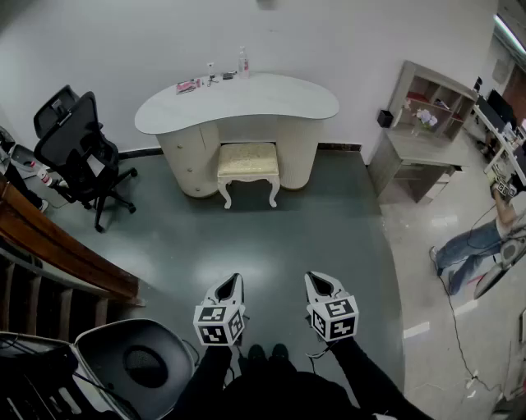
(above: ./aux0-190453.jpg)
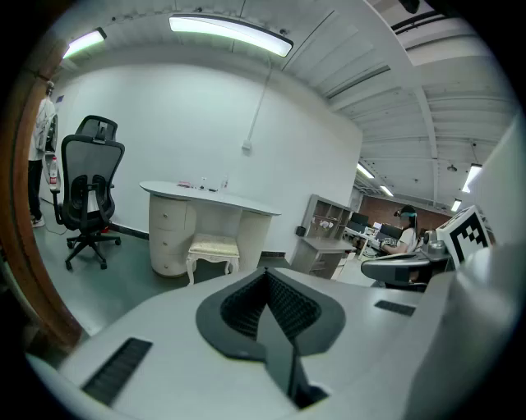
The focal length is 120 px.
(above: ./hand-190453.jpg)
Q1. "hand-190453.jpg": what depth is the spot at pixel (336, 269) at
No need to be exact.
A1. 6 ft

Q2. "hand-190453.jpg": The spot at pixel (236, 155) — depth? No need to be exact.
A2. 4 ft

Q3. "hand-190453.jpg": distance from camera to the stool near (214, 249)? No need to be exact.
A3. 3 ft

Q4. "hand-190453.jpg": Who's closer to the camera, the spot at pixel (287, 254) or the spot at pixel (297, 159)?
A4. the spot at pixel (297, 159)

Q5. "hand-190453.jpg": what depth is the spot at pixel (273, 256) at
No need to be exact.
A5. 6 ft

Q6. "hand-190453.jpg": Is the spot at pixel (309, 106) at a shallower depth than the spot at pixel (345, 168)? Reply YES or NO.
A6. YES

